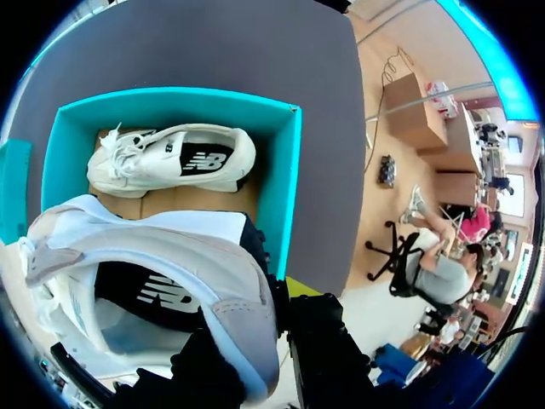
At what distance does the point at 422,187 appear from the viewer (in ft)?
5.13

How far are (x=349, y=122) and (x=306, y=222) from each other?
0.833ft

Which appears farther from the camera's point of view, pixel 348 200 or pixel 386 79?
pixel 386 79

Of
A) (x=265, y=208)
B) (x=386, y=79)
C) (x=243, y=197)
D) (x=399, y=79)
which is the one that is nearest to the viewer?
(x=265, y=208)

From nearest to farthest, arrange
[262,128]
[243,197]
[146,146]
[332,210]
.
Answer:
1. [146,146]
2. [262,128]
3. [243,197]
4. [332,210]

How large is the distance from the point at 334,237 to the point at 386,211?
1372 millimetres

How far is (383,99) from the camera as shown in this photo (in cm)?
130.5

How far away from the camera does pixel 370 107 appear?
1.26 metres

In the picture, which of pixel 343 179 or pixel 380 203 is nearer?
pixel 343 179

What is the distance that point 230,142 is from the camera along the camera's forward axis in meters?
0.24

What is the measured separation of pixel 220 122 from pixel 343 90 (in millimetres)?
322

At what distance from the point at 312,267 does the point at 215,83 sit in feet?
1.38

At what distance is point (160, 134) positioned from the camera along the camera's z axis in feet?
0.57

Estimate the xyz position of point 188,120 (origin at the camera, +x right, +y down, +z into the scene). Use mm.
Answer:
(-119, -128, 219)

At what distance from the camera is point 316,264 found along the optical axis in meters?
0.36

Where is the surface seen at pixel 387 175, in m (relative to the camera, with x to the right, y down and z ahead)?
(0.961, -0.279, 1.255)

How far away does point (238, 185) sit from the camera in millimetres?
280

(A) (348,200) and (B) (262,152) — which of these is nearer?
(B) (262,152)

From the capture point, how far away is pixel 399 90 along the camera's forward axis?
1.12m

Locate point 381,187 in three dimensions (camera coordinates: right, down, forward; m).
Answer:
(0.969, -0.182, 1.358)

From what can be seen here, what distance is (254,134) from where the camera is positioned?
0.26 m

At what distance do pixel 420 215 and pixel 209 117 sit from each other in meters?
1.85

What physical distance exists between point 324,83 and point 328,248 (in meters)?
0.38
